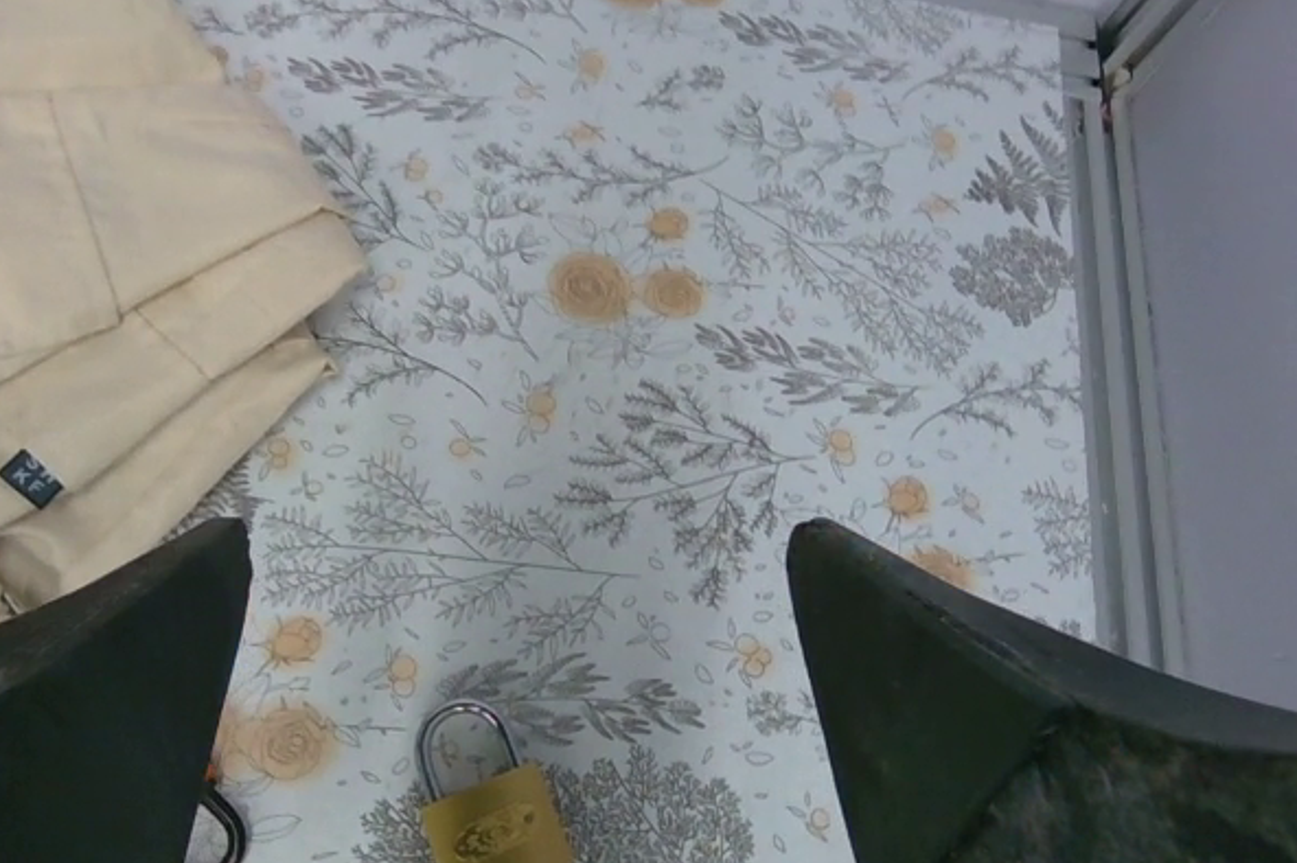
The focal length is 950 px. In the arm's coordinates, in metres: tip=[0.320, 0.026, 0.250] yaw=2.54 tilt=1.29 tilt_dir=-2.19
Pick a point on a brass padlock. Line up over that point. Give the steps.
Brass padlock: pixel (489, 833)
Going straight down, the gripper lands at: (481, 718)
Offset right in the picture ~ 0.004 m
Offset up in the picture ~ -0.042 m
Picture right, in the arm's axes = (cos(yaw), sin(yaw)) = (cos(2.54), sin(2.54)) = (-0.824, 0.566)
Picture up, in the arm's axes = (-sin(yaw), cos(yaw)) = (-0.566, -0.824)
Move = offset right * picture right + offset up * picture up = 0.004 * (-0.824, 0.566) + (-0.042) * (-0.566, -0.824) = (0.020, 0.037) m
Goal = tip + move = (0.320, 0.026) + (0.020, 0.037) = (0.340, 0.063) m
Length of the move = sqrt(0.020**2 + 0.037**2) = 0.042 m
Lined up before the move (within 0.02 m)? 0.042 >= 0.02, so no
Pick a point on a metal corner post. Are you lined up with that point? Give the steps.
Metal corner post: pixel (1109, 327)
Going straight down, the gripper lands at: (481, 718)
Offset right in the picture ~ 0.315 m
Offset up in the picture ~ 0.192 m
Picture right, in the arm's axes = (cos(yaw), sin(yaw)) = (cos(2.54), sin(2.54)) = (-0.824, 0.566)
Picture up, in the arm's axes = (-sin(yaw), cos(yaw)) = (-0.566, -0.824)
Move = offset right * picture right + offset up * picture up = 0.315 * (-0.824, 0.566) + 0.192 * (-0.566, -0.824) = (-0.368, 0.020) m
Goal = tip + move = (0.320, 0.026) + (-0.368, 0.020) = (-0.048, 0.046) m
Length of the move = sqrt((-0.368)**2 + 0.020**2) = 0.369 m
Lined up (within 0.02 m)? 0.369 >= 0.02, so no
